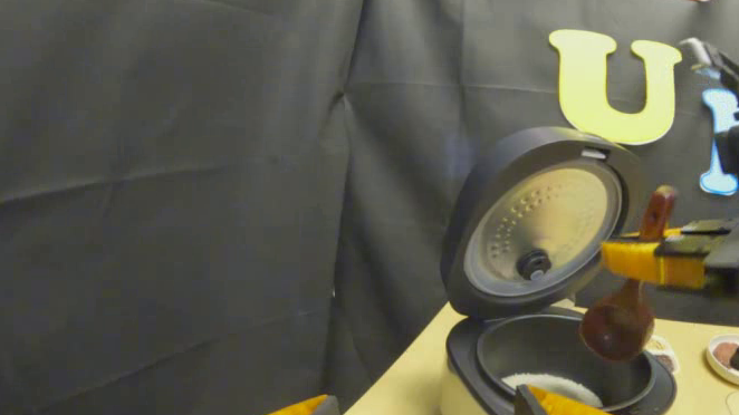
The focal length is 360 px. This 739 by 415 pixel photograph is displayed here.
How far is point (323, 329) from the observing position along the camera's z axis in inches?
36.25

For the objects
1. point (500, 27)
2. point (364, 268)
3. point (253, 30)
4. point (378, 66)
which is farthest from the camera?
point (364, 268)

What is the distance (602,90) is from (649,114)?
13.7cm

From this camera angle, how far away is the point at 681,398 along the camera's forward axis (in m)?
0.344

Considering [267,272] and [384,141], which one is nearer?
[267,272]

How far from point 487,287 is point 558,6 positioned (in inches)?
33.41

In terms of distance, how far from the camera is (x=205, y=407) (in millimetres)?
644

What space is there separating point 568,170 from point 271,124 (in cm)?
63.6

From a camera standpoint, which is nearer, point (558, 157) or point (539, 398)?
point (539, 398)

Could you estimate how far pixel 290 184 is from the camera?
0.823 m

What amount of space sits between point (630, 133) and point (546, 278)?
1.831ft

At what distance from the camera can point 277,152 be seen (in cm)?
78.7

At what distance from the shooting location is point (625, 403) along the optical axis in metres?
0.225

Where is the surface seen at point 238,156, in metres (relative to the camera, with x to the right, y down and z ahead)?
(-0.280, -0.123, 0.716)

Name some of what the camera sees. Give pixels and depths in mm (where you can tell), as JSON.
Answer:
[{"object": "wooden spoon", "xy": [629, 308]}, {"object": "open rice cooker", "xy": [541, 373], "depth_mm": 423}]

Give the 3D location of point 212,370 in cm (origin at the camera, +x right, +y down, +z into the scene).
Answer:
(-37.1, 40.4, 67.2)

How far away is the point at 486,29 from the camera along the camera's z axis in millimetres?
797

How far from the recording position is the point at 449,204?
900mm
